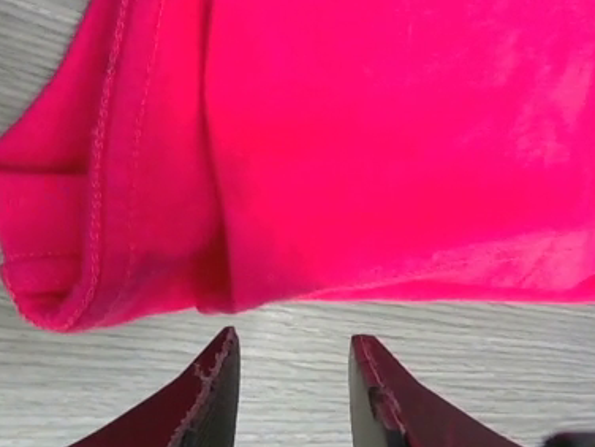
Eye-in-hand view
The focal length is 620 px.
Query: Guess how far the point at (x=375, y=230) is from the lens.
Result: roughly 0.168 m
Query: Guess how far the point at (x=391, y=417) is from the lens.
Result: roughly 0.088 m
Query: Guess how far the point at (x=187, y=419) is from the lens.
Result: roughly 0.088 m
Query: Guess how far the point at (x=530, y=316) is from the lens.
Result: roughly 0.244 m
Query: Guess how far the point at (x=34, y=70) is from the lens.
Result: roughly 0.144 m
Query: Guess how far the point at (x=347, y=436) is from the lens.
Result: roughly 0.218 m
